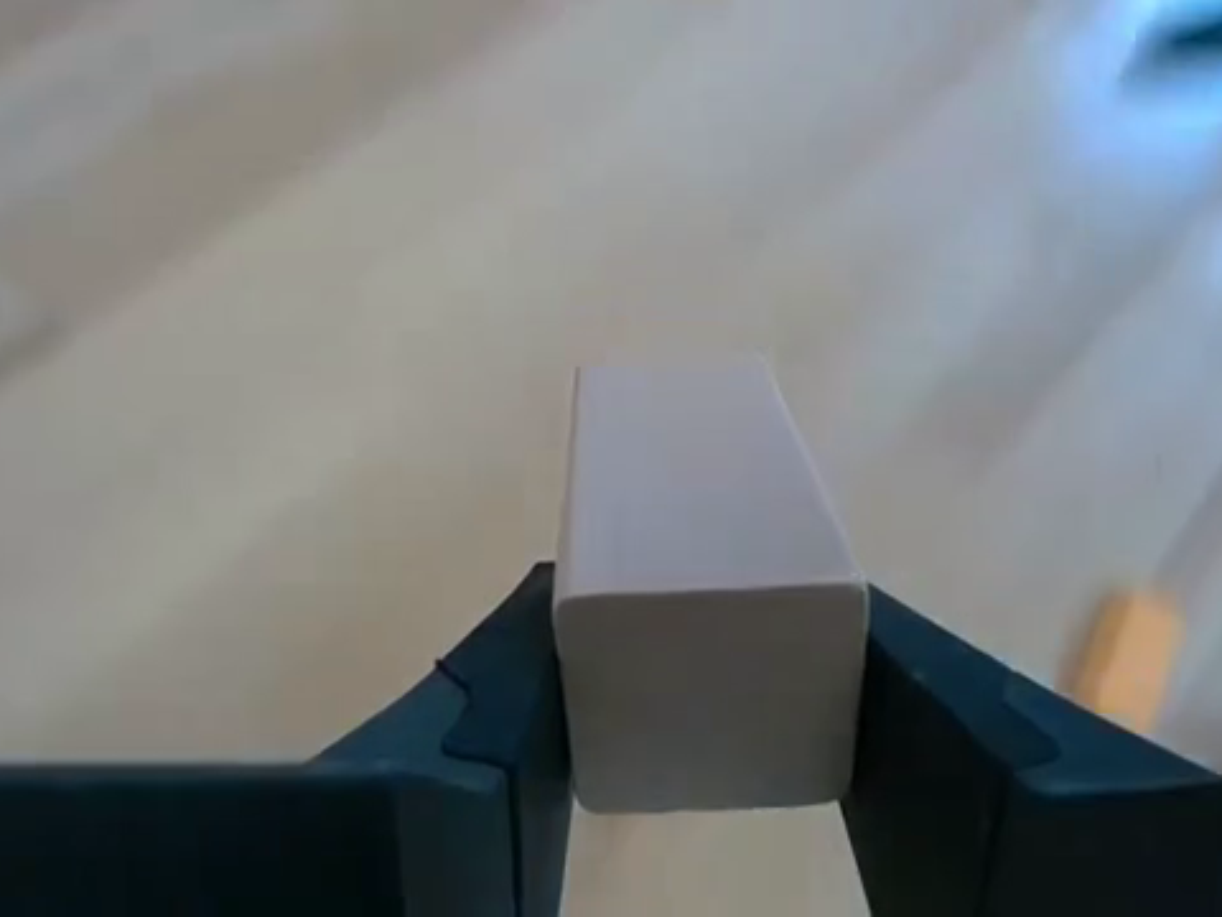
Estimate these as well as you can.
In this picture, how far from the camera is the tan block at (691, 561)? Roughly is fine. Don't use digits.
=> eighty-four millimetres
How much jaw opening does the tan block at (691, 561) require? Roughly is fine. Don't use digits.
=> thirty-one millimetres
